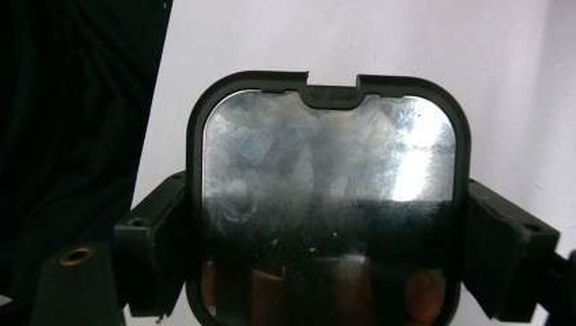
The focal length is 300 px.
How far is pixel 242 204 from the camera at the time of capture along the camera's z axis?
75mm

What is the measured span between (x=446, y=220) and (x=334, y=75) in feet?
0.377

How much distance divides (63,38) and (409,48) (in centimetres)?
28.6

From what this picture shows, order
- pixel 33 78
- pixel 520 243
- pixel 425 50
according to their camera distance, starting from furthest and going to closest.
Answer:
1. pixel 33 78
2. pixel 425 50
3. pixel 520 243

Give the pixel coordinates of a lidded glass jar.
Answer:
(329,204)

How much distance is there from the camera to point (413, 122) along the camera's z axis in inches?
3.01

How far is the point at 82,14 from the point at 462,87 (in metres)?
0.311

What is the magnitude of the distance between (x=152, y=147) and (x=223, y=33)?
7.8cm

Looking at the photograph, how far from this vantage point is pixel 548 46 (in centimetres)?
17.6

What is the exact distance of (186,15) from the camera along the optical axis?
17.5 cm

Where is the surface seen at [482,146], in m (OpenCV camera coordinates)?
(0.115, -0.010, 0.173)

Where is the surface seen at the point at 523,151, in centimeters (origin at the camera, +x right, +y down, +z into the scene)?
(14.0, -0.7, 17.4)

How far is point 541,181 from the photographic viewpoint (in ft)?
0.569

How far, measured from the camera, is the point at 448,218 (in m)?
0.077

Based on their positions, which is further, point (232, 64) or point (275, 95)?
point (232, 64)

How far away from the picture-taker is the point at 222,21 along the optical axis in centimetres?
17.3

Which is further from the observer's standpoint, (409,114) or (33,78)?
(33,78)

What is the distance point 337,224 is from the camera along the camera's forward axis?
0.245 ft
